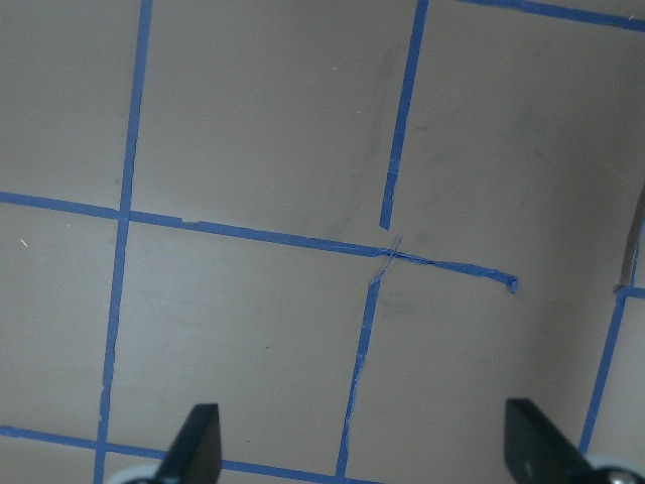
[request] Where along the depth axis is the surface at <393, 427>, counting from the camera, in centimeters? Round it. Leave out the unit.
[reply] 47
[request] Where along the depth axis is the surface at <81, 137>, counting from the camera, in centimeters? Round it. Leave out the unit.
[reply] 43
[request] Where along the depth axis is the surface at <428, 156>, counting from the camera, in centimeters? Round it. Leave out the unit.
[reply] 43
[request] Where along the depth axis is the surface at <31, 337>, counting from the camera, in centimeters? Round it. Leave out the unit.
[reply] 46
